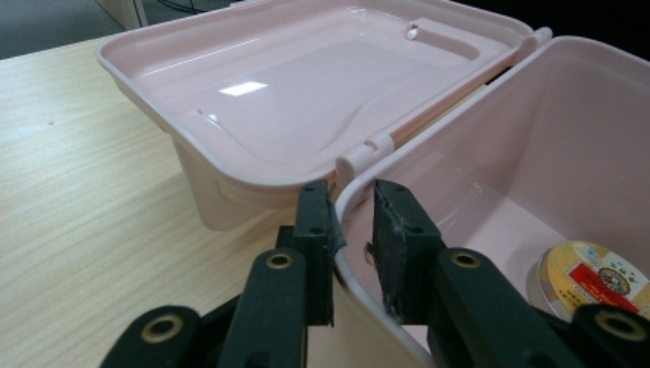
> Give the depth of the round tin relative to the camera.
I'd estimate 20.6 cm.
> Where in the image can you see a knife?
I don't see a knife.
